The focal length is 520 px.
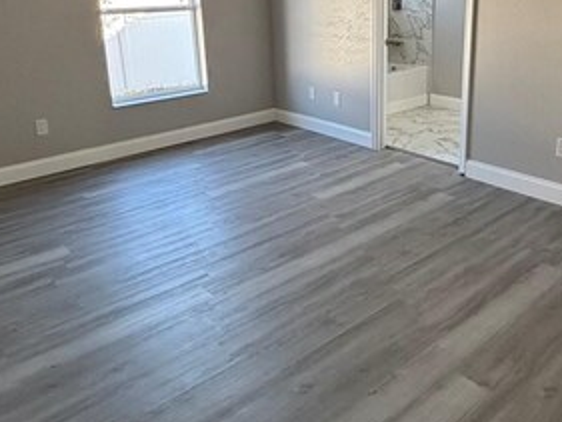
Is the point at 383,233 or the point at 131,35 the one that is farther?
the point at 131,35

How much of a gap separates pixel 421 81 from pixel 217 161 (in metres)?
2.80

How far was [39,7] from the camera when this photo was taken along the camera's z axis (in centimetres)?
389

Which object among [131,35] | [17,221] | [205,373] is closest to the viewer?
[205,373]

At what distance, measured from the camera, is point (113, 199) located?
3824 millimetres

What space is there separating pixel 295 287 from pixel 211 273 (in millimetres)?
469

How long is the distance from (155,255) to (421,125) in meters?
3.20

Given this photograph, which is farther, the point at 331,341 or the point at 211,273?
the point at 211,273

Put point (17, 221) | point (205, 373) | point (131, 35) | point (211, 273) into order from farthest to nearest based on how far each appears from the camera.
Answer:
point (131, 35)
point (17, 221)
point (211, 273)
point (205, 373)

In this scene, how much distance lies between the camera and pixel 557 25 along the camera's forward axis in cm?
292

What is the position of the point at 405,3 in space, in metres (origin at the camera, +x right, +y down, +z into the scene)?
(1.52, -2.54, 5.86)

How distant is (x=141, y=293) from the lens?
272 cm

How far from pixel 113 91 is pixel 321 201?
2.19 metres

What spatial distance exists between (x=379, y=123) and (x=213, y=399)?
9.81 feet

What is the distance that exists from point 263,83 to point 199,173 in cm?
160

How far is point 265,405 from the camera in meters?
2.02

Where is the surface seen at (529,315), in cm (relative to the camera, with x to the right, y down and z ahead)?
(110, 44, 234)

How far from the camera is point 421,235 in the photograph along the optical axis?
3.05 m

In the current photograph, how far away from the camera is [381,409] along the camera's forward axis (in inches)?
77.1

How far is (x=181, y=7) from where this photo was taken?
461 cm

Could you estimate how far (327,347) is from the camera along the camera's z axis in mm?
2261

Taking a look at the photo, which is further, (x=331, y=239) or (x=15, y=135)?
(x=15, y=135)

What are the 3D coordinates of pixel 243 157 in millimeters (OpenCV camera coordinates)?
(-307, -501, 4508)
